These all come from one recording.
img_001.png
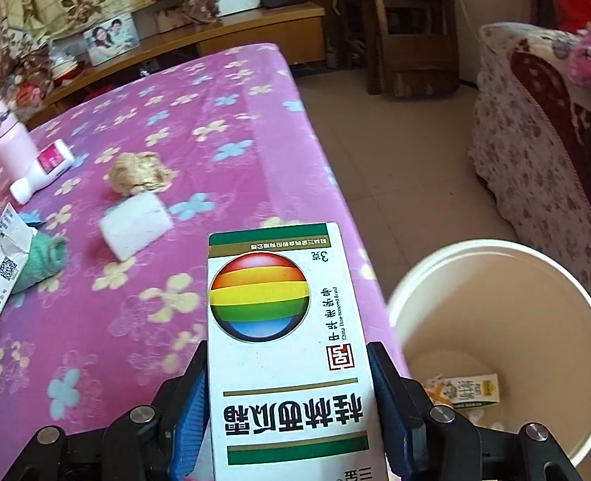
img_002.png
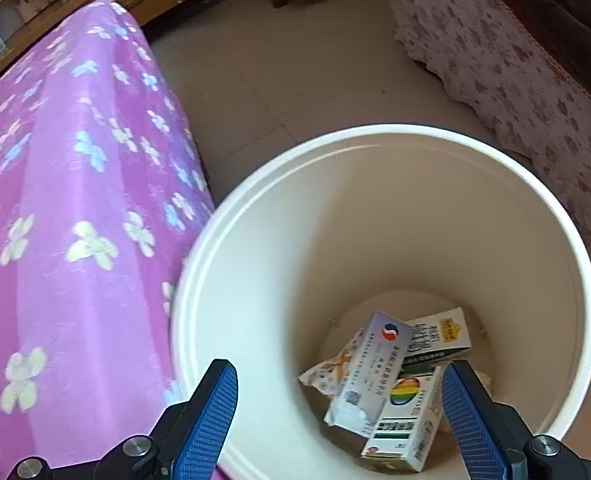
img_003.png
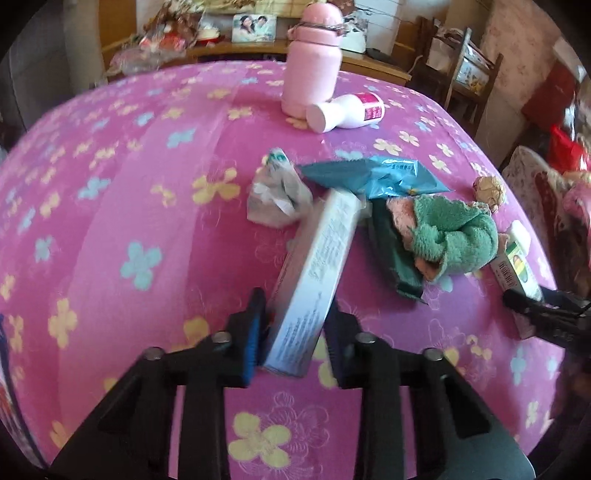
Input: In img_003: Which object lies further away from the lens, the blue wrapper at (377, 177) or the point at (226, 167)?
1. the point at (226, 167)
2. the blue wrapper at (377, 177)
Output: 1
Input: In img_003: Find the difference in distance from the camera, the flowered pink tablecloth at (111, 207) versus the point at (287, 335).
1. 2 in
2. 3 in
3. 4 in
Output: 2
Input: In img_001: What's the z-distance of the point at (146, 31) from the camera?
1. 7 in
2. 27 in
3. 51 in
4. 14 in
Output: 3
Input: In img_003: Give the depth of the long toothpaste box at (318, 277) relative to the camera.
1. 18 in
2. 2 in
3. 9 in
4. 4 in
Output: 4
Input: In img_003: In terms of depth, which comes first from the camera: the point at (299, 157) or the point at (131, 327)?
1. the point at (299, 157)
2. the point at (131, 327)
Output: 2
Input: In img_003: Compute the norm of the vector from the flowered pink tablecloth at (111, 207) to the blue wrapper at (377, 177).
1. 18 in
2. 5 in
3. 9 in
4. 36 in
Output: 3
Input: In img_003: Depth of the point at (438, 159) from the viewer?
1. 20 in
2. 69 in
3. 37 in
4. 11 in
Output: 4
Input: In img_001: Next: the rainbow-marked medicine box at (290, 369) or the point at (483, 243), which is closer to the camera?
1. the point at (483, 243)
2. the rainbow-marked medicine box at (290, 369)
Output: 2
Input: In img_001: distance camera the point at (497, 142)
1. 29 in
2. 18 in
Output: 1
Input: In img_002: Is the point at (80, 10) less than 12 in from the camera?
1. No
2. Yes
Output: 1
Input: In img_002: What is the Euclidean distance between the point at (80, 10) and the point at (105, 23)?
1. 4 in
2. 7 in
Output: 2
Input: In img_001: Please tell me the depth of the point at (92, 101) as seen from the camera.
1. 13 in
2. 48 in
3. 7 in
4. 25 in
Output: 4
